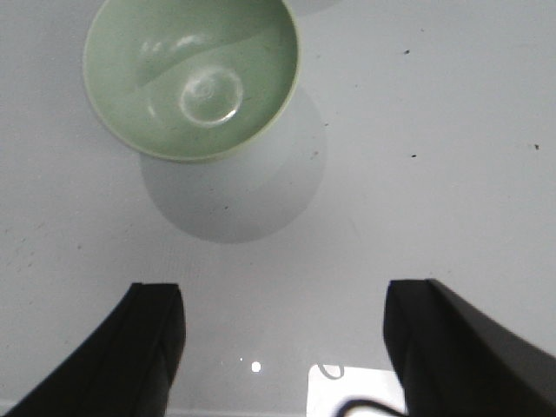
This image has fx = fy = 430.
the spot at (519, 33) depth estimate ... 335 millimeters
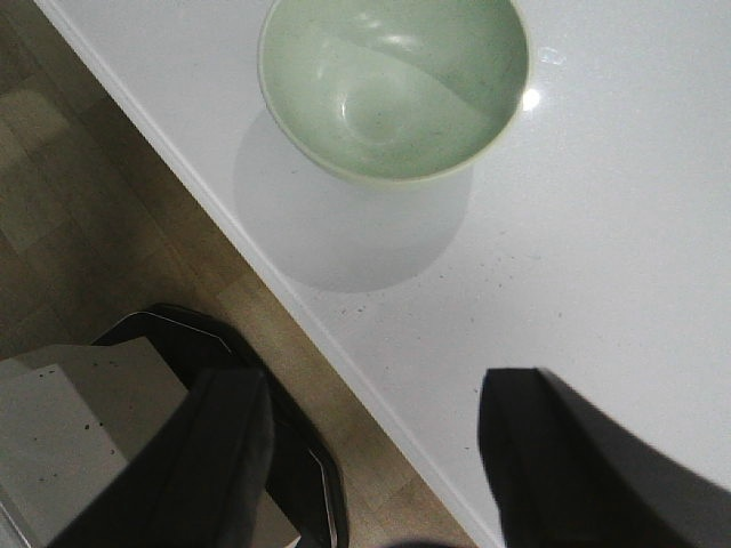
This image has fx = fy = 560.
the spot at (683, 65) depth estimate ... 344 millimeters
